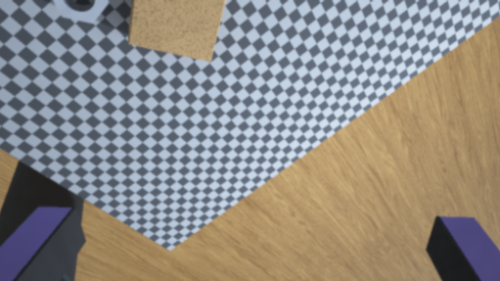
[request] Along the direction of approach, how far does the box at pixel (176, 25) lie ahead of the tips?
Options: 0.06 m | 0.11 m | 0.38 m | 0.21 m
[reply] 0.21 m
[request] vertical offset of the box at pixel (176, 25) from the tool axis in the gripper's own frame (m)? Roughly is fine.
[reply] 0.02 m up.
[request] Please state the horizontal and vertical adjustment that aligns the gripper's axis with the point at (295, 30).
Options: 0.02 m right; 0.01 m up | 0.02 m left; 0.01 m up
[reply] 0.02 m right; 0.01 m up
